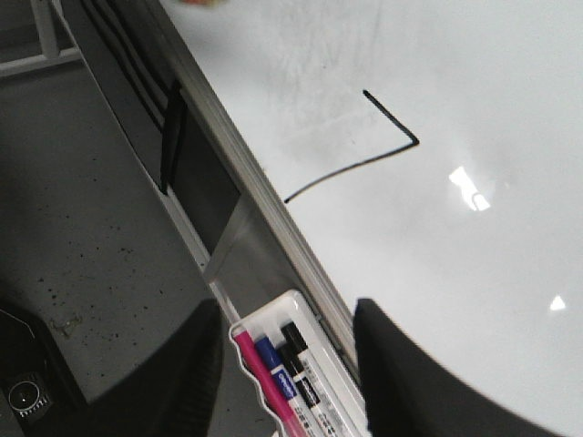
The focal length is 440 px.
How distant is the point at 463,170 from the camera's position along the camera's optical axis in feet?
0.903

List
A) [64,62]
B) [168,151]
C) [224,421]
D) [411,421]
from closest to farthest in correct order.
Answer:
[411,421], [168,151], [224,421], [64,62]

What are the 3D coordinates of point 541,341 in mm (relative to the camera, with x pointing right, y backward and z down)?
(144, -263, 77)

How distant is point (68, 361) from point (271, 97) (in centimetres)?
89.4

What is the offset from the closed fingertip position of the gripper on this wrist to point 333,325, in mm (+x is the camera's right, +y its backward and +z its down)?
(27, -199, 51)

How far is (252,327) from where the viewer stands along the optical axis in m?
0.449

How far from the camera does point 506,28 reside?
0.850 ft

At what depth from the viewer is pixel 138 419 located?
0.064 metres

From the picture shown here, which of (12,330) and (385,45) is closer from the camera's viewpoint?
(385,45)

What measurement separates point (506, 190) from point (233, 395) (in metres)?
0.954

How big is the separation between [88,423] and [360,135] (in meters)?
0.263

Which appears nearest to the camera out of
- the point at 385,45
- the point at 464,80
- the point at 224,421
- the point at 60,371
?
the point at 464,80

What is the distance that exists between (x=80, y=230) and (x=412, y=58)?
1032mm

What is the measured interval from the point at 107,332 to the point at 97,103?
0.635m

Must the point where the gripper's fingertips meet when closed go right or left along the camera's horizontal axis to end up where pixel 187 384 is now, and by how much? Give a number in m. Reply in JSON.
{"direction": "left", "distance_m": 0.019}

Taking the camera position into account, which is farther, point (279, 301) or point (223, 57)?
point (279, 301)

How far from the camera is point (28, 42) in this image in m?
1.188

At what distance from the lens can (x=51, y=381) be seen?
2.777 ft

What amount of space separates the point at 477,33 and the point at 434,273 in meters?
0.148

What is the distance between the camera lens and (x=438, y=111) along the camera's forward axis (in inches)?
11.00

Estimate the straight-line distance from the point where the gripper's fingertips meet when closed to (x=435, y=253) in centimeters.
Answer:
19.1

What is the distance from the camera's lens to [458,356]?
0.932 ft

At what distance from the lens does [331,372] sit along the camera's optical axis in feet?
1.462

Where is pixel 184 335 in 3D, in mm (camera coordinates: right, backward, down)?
(-23, -91, 26)

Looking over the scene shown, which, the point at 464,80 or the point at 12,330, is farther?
the point at 12,330

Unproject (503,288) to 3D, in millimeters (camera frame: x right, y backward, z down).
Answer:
(125, -270, 48)

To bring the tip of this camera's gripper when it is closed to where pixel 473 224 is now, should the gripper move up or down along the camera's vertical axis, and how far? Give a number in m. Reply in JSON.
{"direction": "up", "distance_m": 0.022}
